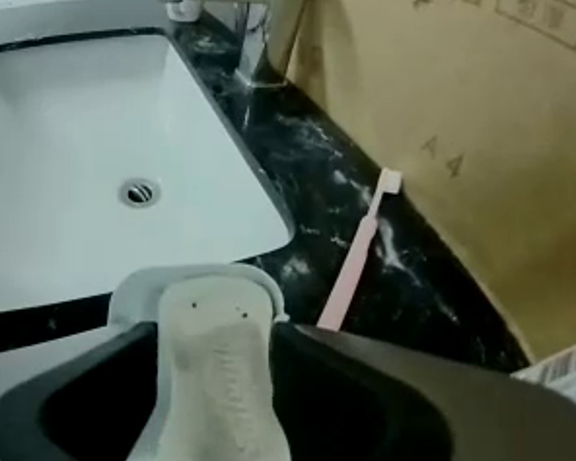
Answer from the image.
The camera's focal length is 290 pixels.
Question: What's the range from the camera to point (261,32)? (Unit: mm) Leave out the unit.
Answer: 260

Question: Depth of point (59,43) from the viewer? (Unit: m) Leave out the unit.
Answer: 0.299

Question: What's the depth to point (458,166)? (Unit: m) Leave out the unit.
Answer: 0.197

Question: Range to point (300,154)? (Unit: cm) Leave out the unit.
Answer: 25.4

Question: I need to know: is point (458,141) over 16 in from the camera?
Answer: No

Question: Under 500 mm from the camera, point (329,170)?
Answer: Yes

